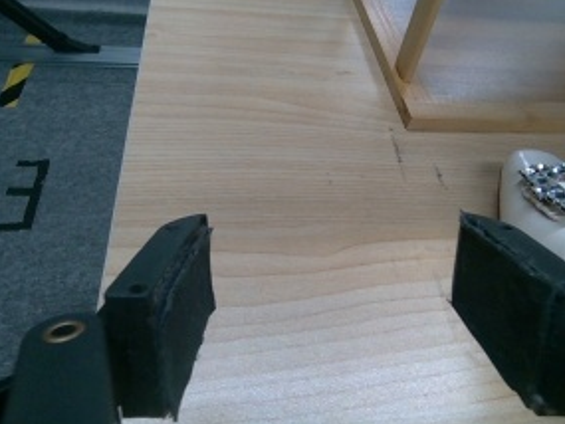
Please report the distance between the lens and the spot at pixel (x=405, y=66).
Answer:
0.273 m
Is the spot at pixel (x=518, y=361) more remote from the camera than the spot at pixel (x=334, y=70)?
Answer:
no
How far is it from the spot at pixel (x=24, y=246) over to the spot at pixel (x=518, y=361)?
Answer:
1.010 m
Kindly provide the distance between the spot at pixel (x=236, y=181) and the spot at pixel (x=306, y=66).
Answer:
0.114 m
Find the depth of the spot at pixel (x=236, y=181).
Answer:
0.219 m
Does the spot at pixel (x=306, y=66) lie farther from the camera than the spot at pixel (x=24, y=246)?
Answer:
no
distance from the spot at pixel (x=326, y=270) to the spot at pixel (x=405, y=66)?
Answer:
0.156 m
